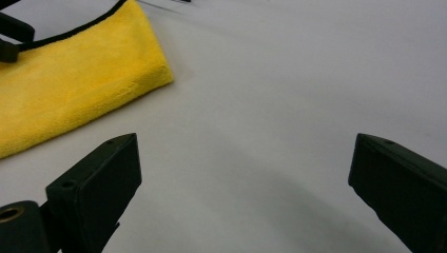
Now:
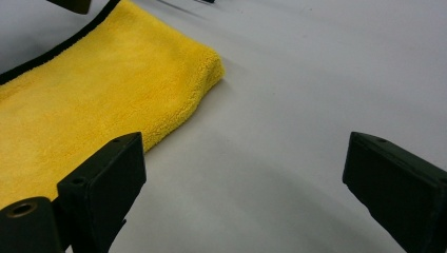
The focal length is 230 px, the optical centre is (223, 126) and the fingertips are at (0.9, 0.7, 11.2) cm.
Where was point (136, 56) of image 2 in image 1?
[118, 47]
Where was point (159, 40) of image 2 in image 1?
[138, 38]
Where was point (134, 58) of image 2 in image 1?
[116, 48]
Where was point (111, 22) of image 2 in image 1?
[118, 16]
